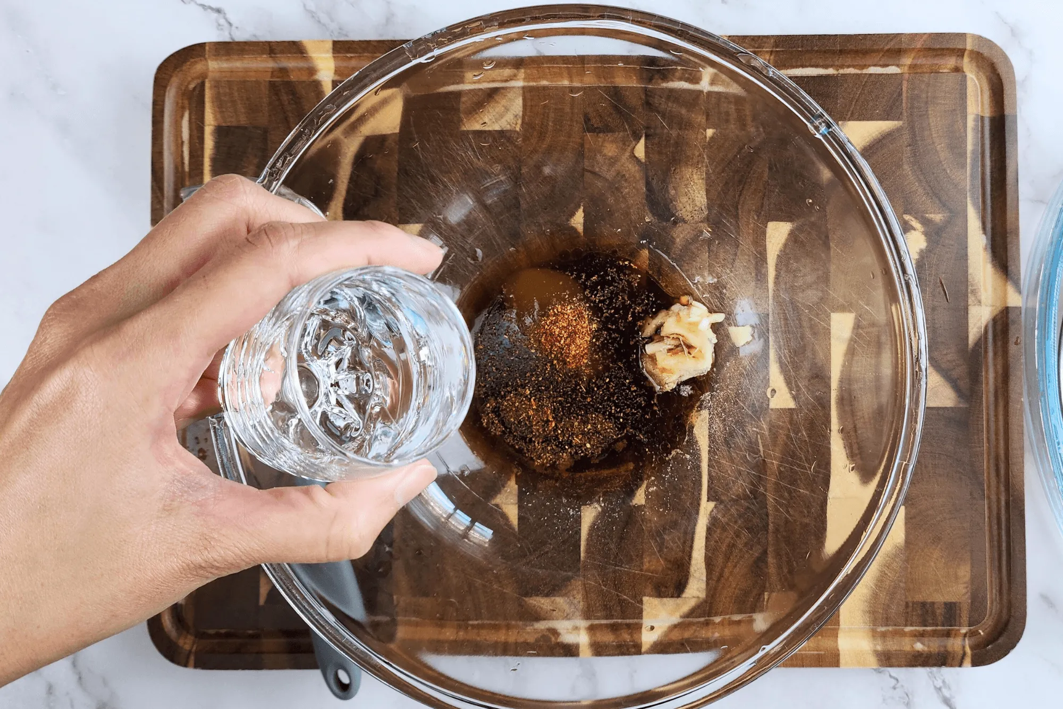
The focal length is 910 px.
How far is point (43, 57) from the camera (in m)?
0.482
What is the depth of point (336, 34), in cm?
46.6
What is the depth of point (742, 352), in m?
0.446
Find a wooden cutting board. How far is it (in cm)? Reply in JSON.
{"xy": [952, 251], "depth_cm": 44.6}
